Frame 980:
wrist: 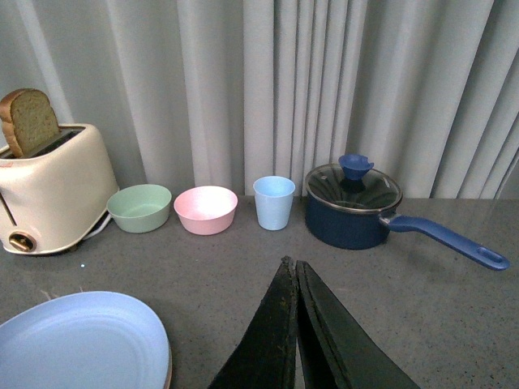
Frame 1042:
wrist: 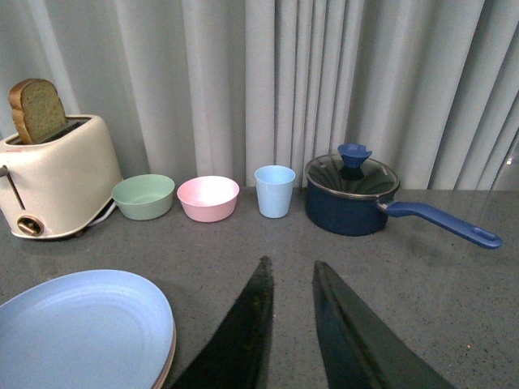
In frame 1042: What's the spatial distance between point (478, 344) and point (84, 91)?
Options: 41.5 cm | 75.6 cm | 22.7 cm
75.6 cm

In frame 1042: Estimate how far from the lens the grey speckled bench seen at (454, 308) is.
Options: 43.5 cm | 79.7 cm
43.5 cm

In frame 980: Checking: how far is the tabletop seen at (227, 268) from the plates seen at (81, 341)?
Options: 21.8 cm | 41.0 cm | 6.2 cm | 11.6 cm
21.8 cm

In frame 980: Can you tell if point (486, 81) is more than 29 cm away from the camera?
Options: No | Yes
Yes

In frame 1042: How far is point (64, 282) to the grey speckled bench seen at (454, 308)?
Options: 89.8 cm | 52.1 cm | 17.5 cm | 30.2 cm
52.1 cm

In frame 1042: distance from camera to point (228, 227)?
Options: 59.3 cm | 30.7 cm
59.3 cm

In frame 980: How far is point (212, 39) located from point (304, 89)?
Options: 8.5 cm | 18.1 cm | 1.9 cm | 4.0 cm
18.1 cm

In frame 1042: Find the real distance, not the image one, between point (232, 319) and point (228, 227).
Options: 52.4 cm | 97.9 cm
52.4 cm

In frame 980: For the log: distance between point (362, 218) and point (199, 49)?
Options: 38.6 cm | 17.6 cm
38.6 cm

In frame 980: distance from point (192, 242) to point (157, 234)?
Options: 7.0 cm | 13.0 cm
7.0 cm

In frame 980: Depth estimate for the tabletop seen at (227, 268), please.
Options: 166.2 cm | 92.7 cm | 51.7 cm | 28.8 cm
51.7 cm

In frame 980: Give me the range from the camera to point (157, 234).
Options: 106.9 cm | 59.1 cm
59.1 cm

